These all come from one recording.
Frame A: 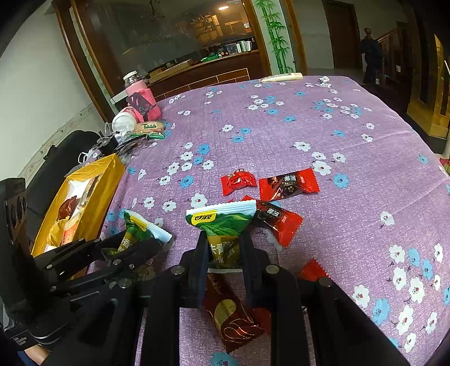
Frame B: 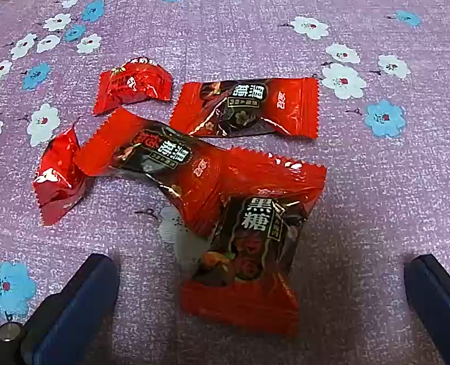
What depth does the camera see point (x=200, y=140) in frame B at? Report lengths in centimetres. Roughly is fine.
13
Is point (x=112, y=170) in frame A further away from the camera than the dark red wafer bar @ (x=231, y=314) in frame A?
Yes.
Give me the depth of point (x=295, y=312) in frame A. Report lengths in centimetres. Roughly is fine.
5
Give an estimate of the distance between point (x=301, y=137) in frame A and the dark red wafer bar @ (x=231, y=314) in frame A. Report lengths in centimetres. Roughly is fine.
25
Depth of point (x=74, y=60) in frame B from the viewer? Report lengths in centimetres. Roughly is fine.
19
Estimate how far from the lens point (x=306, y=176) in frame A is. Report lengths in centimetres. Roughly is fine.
18
